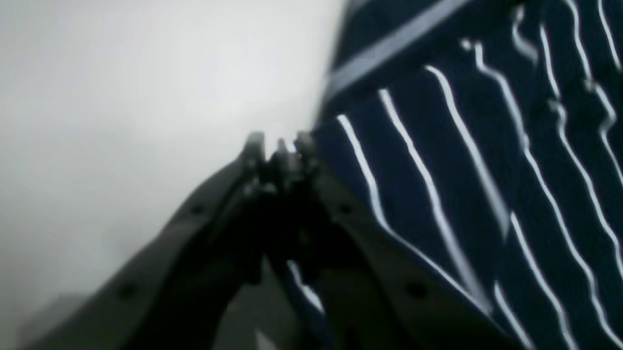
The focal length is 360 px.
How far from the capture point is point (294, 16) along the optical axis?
15.5 cm

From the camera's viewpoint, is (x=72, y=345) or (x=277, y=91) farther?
(x=277, y=91)

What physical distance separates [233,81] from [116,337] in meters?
0.113

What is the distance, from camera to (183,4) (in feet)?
0.449

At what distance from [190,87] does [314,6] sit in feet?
0.220

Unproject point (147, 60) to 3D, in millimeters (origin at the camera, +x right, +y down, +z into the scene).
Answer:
(-64, -44, 133)

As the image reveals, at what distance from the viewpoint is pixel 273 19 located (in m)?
0.151

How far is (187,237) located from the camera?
7.3 centimetres

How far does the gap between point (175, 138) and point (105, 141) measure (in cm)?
2.6

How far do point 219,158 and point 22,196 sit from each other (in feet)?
0.236

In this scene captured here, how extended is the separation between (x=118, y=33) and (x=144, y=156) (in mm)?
48

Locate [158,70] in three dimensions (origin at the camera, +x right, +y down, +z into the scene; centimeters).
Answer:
(-6.0, -4.1, 13.4)

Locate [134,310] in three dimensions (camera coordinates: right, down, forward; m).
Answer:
(-0.028, 0.022, 0.055)

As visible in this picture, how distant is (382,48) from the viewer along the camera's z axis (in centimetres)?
17.6

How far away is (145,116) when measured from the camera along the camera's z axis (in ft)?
0.434

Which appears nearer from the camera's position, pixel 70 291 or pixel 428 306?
pixel 428 306

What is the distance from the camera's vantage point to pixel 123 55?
0.130m

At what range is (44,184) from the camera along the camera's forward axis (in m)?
0.121

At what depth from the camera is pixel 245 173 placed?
0.099 m

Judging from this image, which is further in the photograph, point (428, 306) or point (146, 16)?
point (146, 16)
